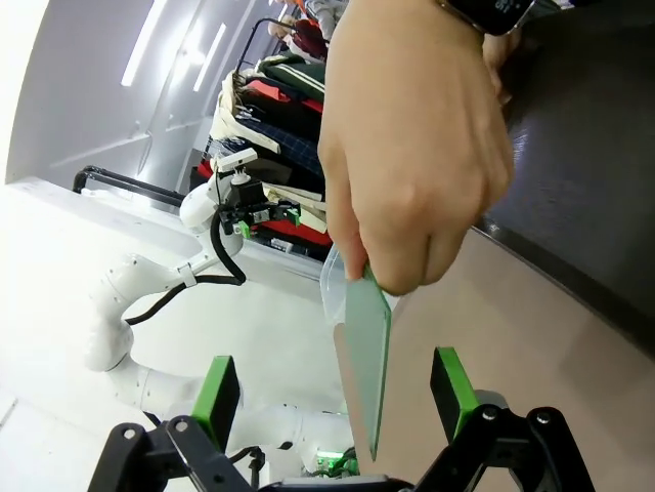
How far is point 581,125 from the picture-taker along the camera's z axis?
270 mm

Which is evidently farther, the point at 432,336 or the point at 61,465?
the point at 61,465

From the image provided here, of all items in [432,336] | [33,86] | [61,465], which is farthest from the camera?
[61,465]

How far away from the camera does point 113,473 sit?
0.072 meters

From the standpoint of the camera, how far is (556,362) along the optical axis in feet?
0.931

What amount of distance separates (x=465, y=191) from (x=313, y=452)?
854 millimetres

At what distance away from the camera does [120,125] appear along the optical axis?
2834 millimetres

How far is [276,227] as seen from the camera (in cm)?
204.8

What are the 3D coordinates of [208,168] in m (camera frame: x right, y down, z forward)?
(-0.639, -0.463, 1.871)

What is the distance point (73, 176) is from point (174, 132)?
2.476 metres

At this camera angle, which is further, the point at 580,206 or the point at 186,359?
the point at 186,359

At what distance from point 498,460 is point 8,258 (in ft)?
8.281

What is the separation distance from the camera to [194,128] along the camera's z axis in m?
5.495

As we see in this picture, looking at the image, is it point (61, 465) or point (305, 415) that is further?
point (61, 465)

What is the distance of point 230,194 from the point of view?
70.5 cm

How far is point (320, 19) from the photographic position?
2.386 metres

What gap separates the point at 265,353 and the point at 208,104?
5009 millimetres

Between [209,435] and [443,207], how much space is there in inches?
5.00

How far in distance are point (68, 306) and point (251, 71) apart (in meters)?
1.680

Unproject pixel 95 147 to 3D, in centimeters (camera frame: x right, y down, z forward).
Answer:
(-191.1, -89.1, 253.7)

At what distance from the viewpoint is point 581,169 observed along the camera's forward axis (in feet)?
0.864

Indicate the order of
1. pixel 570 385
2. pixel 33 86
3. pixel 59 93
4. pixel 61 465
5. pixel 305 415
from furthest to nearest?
pixel 61 465
pixel 59 93
pixel 33 86
pixel 305 415
pixel 570 385

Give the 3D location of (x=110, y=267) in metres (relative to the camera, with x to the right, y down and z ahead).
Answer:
(-0.491, 0.026, 0.736)
